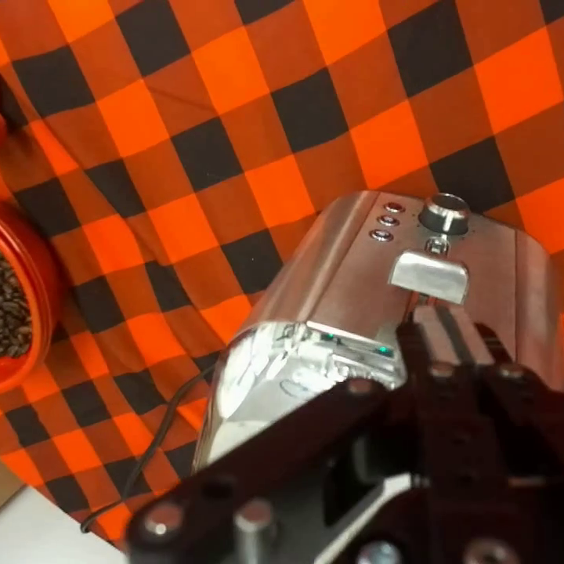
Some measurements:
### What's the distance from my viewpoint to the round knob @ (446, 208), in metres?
0.302 meters

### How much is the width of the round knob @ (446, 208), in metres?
0.025 meters

